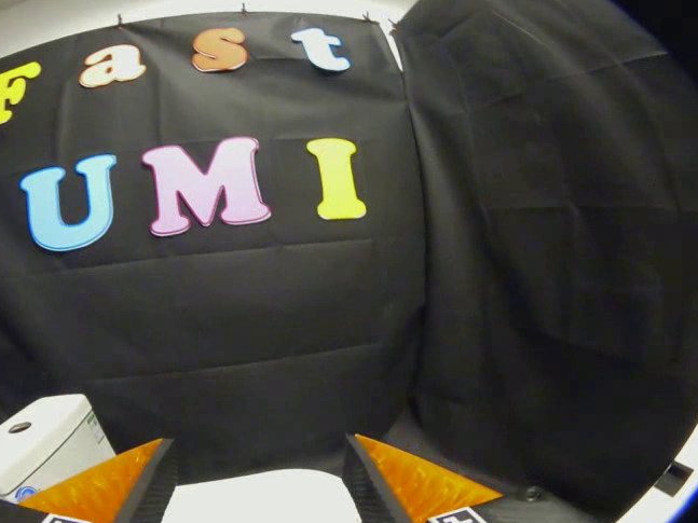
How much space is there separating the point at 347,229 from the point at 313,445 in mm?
750

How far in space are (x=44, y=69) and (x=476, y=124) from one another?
1467mm

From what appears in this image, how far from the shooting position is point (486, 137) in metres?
0.96

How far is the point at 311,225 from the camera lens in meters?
0.97

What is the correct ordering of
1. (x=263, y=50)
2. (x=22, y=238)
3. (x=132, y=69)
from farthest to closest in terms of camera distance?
(x=263, y=50) > (x=132, y=69) > (x=22, y=238)

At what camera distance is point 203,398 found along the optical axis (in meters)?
0.81

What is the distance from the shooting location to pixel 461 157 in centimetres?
103.7

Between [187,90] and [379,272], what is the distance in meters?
0.88

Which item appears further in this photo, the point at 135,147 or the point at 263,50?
the point at 263,50

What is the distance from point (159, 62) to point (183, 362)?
1122 mm

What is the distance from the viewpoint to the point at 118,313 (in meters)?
0.74

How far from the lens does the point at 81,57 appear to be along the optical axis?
77.8 cm

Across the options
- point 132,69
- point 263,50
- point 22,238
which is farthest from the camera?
point 263,50

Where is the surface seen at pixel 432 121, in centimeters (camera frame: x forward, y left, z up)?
(111.5, -31.1, 54.9)

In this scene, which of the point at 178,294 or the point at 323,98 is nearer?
the point at 178,294

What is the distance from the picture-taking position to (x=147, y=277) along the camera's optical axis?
2.573ft

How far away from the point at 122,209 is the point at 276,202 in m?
0.42

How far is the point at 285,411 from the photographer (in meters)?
0.90

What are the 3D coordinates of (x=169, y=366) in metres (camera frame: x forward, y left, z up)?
(0.783, 0.451, -0.307)

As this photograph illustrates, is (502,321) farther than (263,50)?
No

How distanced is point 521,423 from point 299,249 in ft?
2.77

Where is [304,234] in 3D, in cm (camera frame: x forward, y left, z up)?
(96.5, 11.9, 8.6)

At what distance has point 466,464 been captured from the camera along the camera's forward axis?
89.6 centimetres
